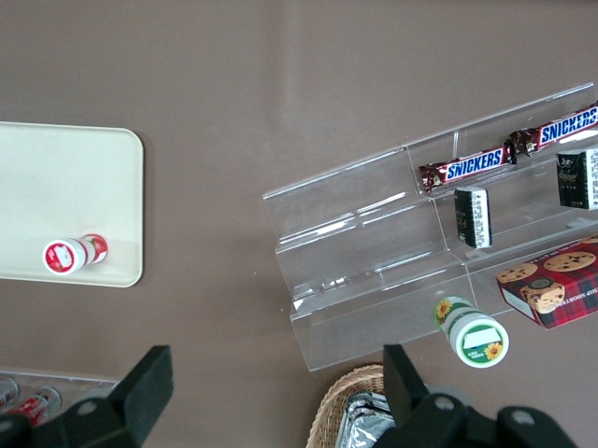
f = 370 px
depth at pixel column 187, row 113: 57.9 centimetres
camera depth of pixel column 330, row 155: 57.5 centimetres
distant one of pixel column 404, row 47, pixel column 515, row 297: pixel column 404, row 47
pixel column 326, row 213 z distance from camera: 58.5 centimetres
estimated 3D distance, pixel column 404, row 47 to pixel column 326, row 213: 27.2 centimetres
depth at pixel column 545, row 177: 56.7 centimetres
